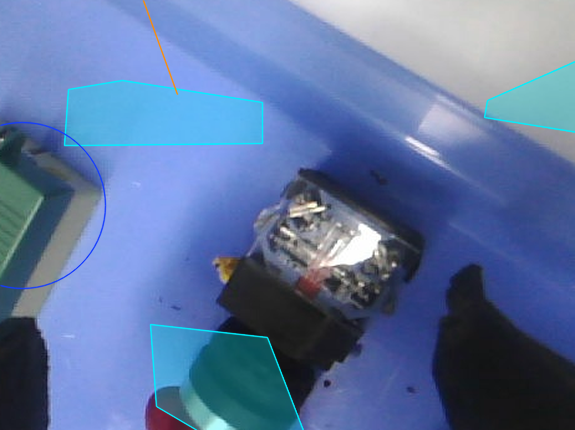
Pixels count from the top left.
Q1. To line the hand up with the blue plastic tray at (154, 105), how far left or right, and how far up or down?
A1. 2.2 centimetres left, 4.1 centimetres up.

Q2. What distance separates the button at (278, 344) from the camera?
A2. ~13.4 centimetres.

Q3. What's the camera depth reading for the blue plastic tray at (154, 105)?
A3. ~16.7 centimetres.

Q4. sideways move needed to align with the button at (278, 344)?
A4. 0.9 centimetres right.

